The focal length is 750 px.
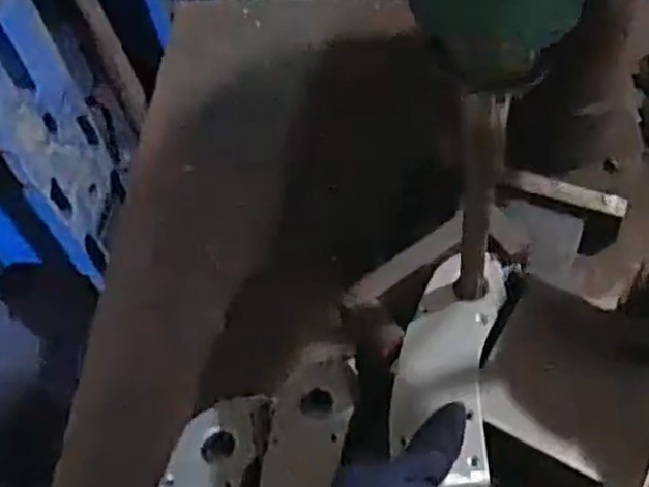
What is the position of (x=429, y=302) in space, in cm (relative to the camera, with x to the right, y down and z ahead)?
(7.9, 4.3, 55.0)

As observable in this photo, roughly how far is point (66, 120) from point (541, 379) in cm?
66.8

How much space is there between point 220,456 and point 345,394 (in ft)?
0.318

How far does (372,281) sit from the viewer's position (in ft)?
1.800

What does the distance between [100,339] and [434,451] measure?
1.209 feet

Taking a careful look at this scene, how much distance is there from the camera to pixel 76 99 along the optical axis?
0.962 m

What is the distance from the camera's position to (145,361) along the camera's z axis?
712 mm

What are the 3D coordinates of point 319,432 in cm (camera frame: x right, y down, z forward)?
(0.0, 13.7, 57.4)

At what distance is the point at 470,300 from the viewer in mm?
541

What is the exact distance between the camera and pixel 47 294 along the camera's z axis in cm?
110.5

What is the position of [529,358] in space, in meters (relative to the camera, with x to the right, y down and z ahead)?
(0.143, 0.079, 0.510)

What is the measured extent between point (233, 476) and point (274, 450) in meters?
0.032

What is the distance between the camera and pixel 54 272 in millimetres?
1109

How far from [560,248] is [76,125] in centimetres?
62.1

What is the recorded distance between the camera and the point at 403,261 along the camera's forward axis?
1.811 feet

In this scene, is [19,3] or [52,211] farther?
[52,211]

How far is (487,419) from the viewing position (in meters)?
0.493

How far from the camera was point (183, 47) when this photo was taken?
87.9cm

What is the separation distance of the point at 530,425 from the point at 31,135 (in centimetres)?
62.3
